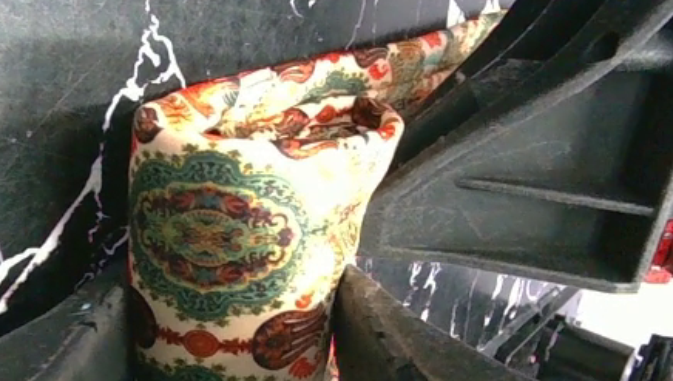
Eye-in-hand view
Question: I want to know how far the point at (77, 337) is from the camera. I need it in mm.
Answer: 93

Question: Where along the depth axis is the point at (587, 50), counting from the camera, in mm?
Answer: 172

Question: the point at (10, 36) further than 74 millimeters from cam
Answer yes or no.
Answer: Yes

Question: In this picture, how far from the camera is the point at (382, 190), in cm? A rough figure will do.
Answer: 18

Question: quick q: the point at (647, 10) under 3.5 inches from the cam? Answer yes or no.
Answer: No

